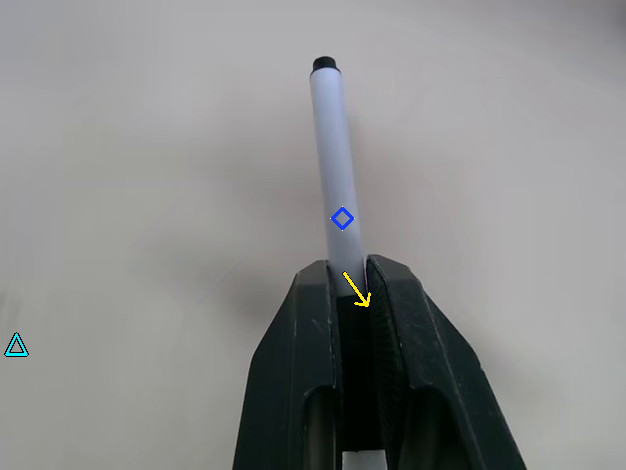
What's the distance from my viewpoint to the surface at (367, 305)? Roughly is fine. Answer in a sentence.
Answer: The camera is 83mm from the surface at (367, 305).
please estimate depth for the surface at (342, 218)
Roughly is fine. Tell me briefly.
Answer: 93mm or so.
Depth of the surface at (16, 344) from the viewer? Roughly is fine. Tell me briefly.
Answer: 131mm or so.
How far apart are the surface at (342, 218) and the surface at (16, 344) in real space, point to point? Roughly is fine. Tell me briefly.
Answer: 123mm
